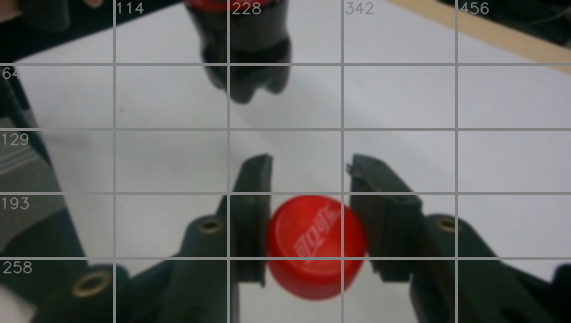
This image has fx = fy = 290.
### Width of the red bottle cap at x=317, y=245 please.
2.7 cm

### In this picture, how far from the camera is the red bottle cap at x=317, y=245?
8.0 cm

